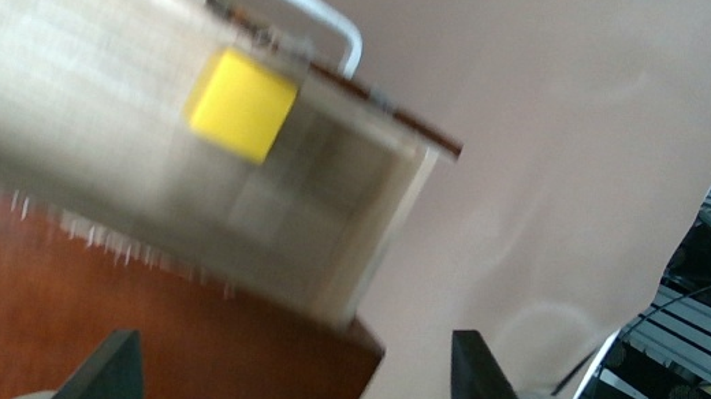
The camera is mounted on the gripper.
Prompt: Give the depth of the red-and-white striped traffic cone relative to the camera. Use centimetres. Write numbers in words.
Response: red-and-white striped traffic cone not visible

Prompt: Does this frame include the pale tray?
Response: yes

